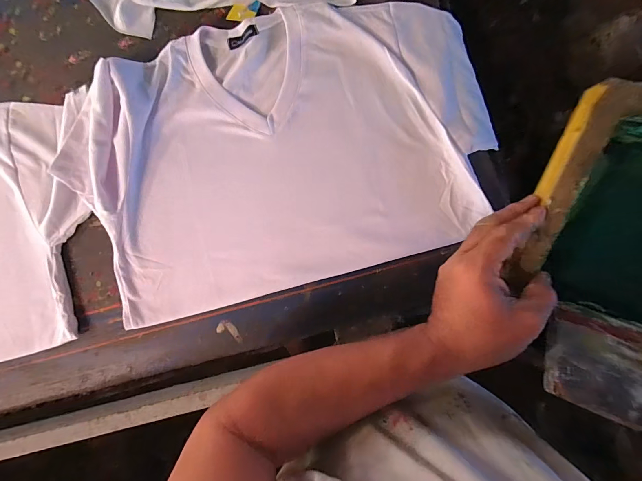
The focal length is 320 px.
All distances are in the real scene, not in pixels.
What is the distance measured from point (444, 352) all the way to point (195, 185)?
36.7 cm

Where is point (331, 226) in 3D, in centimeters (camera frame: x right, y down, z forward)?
(1.3, -2.0, 44.0)

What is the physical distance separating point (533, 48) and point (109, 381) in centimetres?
180.5

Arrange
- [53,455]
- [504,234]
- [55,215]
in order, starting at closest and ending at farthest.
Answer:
[504,234] < [55,215] < [53,455]

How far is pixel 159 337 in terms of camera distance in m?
0.439

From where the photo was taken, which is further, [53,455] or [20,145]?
[53,455]

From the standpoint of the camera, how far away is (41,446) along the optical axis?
17.55 inches

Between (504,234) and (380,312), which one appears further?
(380,312)

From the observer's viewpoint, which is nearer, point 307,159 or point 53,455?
point 307,159

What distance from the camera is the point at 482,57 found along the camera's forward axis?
157.7 centimetres

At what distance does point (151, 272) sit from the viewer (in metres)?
0.432

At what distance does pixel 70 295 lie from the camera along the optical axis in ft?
1.428

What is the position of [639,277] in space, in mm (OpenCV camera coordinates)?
(327, 37, 354)

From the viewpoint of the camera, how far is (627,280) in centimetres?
35.8

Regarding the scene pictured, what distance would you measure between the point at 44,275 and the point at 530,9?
1802mm

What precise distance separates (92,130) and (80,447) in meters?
1.649

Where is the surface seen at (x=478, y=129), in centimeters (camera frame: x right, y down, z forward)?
(21.3, -15.2, 44.9)

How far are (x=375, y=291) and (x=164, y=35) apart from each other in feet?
1.601

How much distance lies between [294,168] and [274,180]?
0.107 feet

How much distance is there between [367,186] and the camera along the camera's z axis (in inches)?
17.32

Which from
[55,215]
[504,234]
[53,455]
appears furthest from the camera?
[53,455]

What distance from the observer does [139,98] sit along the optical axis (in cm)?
42.0

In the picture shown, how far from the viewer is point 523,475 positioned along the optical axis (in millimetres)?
278
